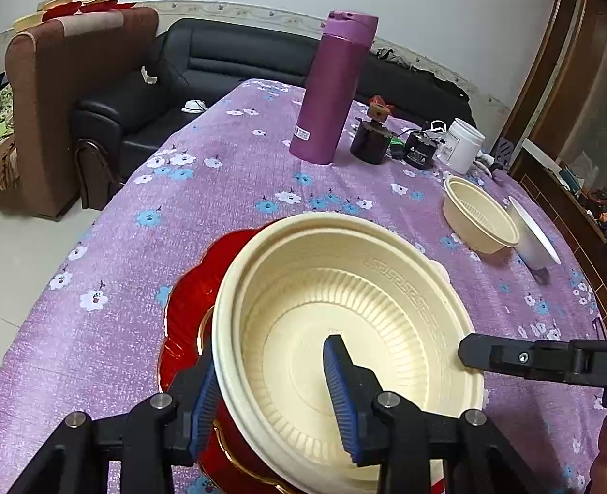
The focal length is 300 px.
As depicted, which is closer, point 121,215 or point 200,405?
point 200,405

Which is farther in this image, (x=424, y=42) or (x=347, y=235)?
(x=424, y=42)

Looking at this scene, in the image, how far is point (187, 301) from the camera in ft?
0.50

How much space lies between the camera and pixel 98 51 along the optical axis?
0.87 meters

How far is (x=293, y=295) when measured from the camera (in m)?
0.16

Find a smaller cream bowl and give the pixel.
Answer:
(479, 220)

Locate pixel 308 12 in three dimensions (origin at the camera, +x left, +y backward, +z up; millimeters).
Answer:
(-67, -1310, 1338)

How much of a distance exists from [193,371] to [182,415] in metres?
0.02

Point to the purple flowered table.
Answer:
[229,191]

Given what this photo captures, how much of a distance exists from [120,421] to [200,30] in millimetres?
1718

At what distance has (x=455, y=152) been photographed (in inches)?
22.55

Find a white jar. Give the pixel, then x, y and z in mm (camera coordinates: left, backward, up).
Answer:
(464, 145), at (-355, -555, 224)

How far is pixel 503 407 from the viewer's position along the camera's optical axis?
20.4cm

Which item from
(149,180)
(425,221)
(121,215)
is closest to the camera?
(121,215)

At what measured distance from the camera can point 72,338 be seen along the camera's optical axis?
13.9 cm

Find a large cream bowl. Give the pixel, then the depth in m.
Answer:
(326, 307), 0.169 m

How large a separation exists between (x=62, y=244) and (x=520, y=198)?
66.70 inches

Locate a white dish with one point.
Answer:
(537, 235)

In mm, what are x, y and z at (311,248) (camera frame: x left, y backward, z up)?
(-4, -163, -1)

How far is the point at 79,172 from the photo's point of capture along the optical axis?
105.9 cm

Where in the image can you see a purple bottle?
(333,89)

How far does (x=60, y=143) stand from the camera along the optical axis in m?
0.90

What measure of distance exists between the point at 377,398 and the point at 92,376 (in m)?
0.16
